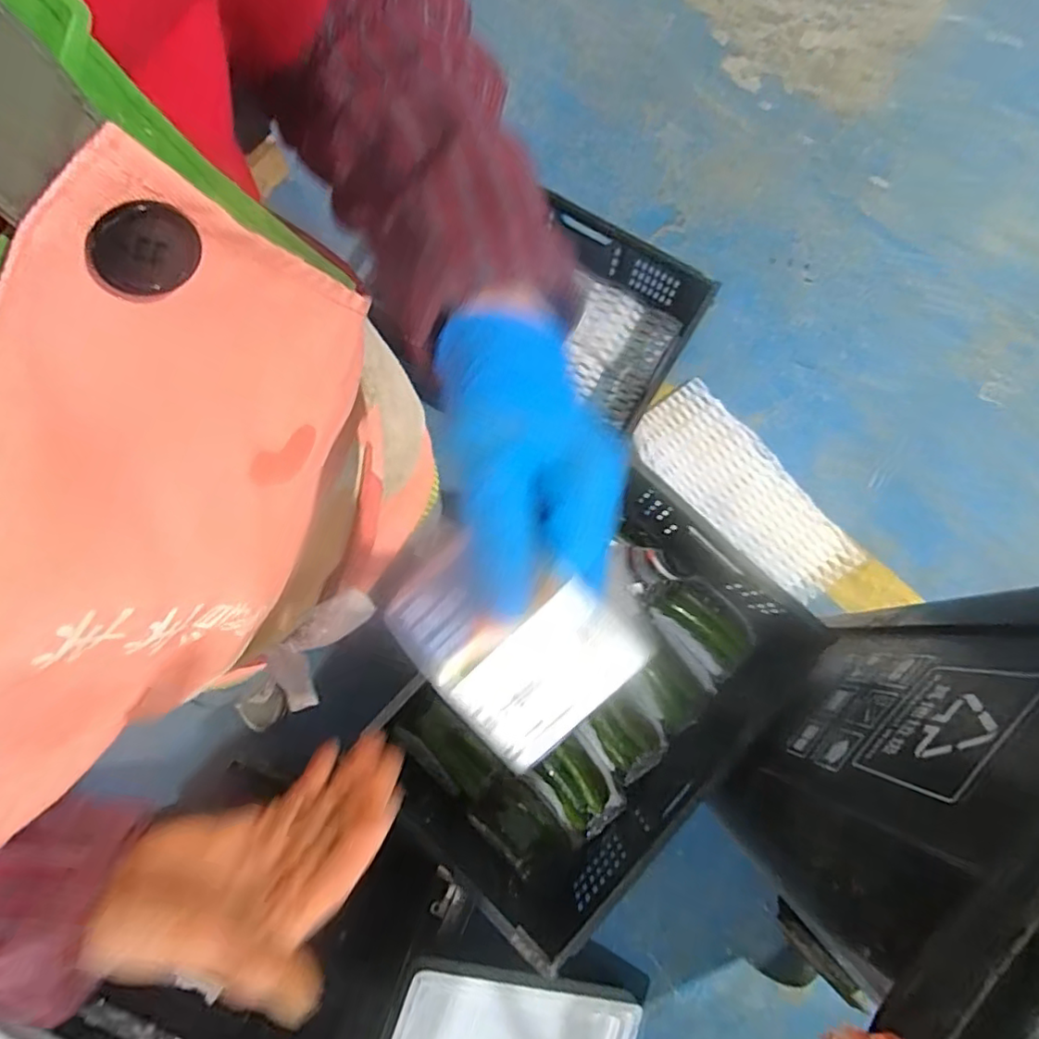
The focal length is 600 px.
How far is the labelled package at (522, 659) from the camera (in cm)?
22.9
